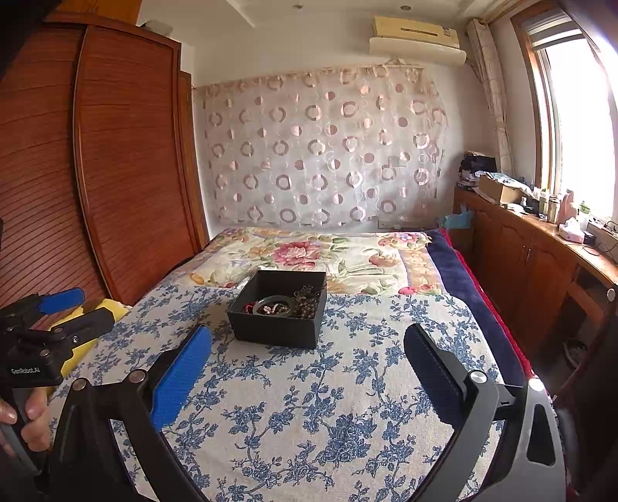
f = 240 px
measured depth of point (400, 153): 1.805 meters
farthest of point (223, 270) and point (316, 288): point (223, 270)
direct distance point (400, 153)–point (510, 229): 1.135 meters
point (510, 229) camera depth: 1.077 meters
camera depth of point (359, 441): 0.188 meters
